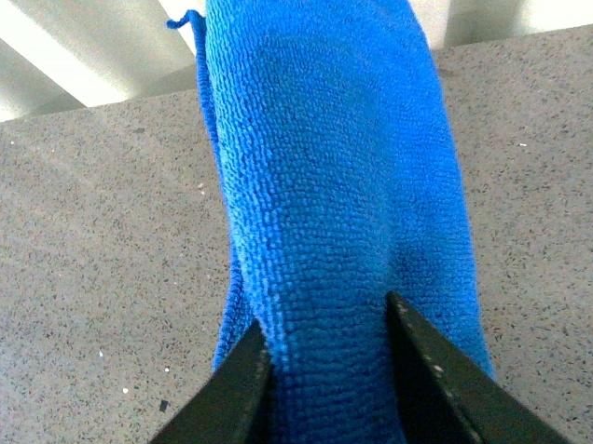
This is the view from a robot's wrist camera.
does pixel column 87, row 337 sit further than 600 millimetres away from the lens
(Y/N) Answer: N.
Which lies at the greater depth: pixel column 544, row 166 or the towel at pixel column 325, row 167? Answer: Pixel column 544, row 166.
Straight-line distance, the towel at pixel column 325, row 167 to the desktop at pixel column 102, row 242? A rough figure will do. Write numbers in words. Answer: Two hundred ninety-three millimetres.
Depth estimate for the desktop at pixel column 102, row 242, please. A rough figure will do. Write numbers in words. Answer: Three hundred twenty-six millimetres.
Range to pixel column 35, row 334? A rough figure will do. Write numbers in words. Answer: Three hundred seven millimetres.
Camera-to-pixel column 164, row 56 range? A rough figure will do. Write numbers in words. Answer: Three hundred ninety-three millimetres.
